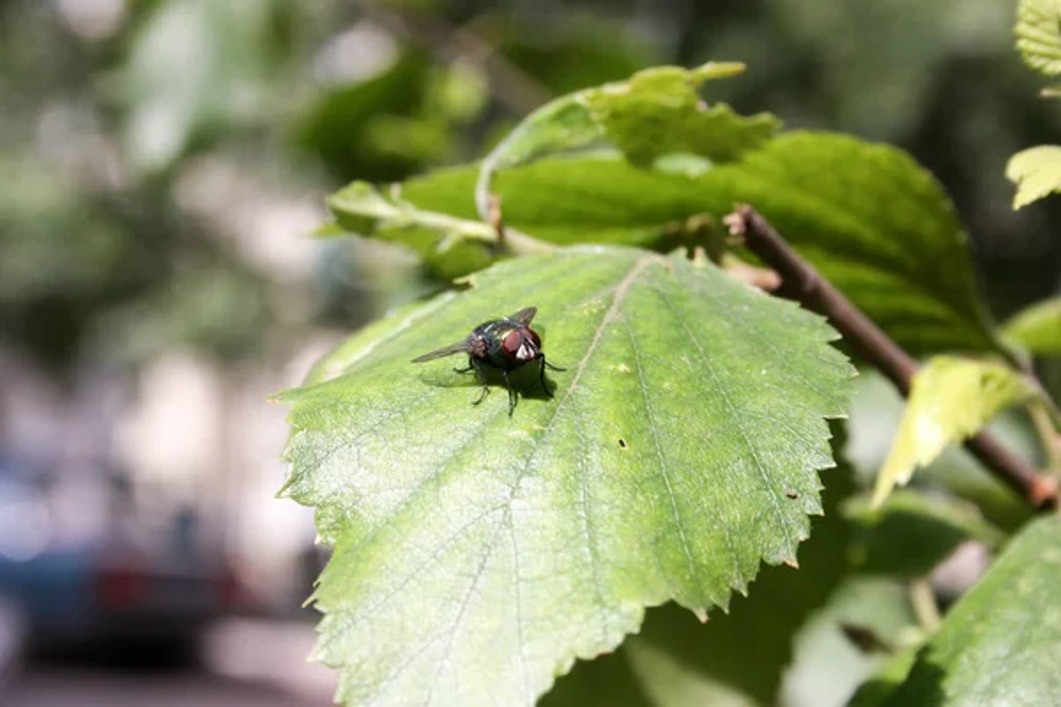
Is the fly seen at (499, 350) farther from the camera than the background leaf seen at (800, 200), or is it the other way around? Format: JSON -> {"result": "background leaf"}
